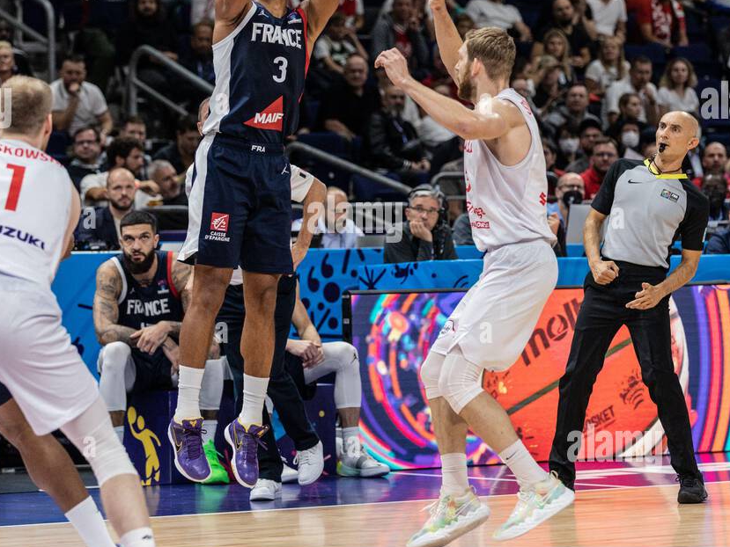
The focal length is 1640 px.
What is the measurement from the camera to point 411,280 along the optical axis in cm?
1142

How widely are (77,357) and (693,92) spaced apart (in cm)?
1395

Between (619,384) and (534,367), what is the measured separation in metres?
0.67

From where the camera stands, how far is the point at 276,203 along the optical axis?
815 centimetres

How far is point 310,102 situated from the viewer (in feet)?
55.3

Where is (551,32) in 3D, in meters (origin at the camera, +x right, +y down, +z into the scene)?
(2.03, -2.63, 17.82)

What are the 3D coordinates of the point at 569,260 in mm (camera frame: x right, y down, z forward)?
(1439, -90, 11540)

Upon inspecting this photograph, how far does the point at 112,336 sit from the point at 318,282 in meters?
1.81

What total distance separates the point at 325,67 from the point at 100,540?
1160 cm

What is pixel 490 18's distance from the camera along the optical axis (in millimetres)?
18252

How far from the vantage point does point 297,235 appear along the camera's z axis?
11.9 metres

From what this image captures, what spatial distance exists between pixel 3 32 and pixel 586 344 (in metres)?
7.92

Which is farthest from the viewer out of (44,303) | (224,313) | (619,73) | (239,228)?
(619,73)

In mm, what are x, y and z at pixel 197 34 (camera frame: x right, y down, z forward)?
(-1672, -2389, 16331)

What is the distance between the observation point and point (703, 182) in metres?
16.2

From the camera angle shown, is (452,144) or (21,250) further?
(452,144)

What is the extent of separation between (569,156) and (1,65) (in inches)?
232

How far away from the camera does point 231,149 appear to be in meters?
8.05

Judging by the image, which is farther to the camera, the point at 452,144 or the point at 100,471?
the point at 452,144

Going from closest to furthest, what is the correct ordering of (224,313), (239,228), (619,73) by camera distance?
(239,228), (224,313), (619,73)

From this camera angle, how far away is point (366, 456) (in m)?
10.7

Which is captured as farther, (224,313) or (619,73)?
(619,73)

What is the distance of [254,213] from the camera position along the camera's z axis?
8112 mm
